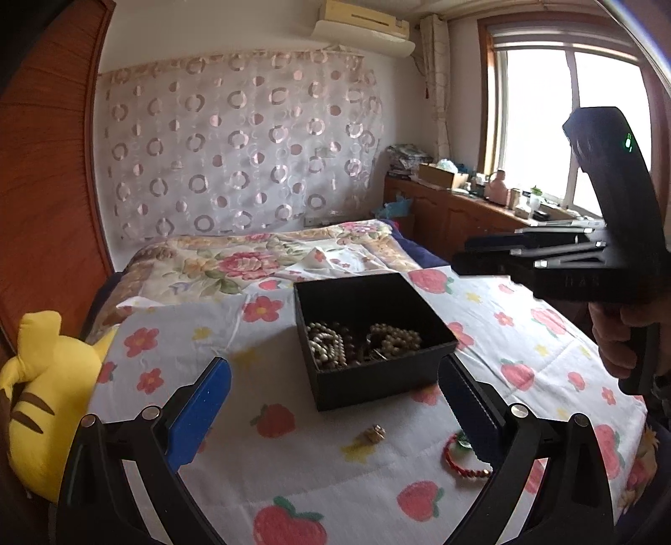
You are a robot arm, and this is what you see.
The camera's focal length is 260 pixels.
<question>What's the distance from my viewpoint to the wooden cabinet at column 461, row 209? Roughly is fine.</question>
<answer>149 centimetres</answer>
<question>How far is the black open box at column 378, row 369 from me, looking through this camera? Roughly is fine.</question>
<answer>19 centimetres</answer>
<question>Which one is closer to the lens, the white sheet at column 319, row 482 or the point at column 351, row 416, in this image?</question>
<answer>the white sheet at column 319, row 482</answer>
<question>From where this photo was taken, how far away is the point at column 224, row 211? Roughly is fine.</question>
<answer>182 centimetres</answer>
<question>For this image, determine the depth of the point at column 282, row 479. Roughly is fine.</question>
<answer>15 centimetres</answer>
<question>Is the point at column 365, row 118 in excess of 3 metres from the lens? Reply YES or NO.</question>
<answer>NO</answer>
